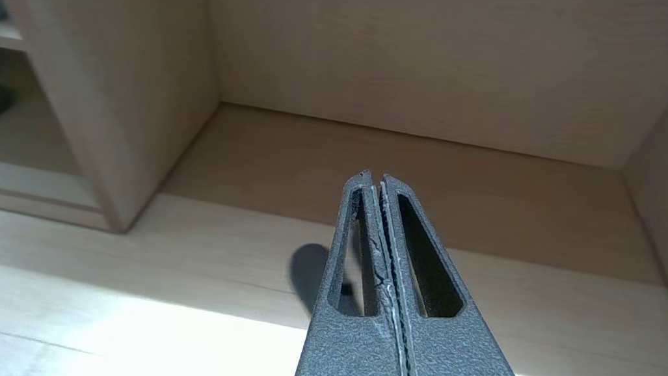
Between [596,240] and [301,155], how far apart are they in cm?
75.0

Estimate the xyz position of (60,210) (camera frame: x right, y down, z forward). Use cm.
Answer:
(-58.0, 4.8, 89.6)

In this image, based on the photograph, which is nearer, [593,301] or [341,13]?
[593,301]

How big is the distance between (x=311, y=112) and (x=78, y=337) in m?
0.791

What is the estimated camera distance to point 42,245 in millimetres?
879

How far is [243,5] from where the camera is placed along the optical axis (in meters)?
1.062

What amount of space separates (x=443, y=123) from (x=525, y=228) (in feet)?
1.191

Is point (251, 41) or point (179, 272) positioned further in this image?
point (251, 41)

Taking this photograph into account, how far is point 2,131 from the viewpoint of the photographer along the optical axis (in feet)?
3.328

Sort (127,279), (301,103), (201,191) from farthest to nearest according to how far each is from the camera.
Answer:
1. (301,103)
2. (201,191)
3. (127,279)

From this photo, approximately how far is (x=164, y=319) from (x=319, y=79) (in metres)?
0.713

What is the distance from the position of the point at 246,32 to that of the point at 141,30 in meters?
0.330

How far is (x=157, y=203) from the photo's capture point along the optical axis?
38.36 inches

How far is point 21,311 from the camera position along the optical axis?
0.773m

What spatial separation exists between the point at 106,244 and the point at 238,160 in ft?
1.192

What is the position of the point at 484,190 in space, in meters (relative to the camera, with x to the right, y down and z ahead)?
(0.383, 0.005, 1.057)

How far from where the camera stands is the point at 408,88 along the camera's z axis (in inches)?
43.86

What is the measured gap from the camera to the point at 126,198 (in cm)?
88.3

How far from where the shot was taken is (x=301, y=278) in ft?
2.728

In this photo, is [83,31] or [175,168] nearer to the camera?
[83,31]

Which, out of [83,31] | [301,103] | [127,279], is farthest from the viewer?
[301,103]

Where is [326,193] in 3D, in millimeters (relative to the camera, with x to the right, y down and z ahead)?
(-18, 13, 1024)

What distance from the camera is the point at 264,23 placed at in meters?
1.081
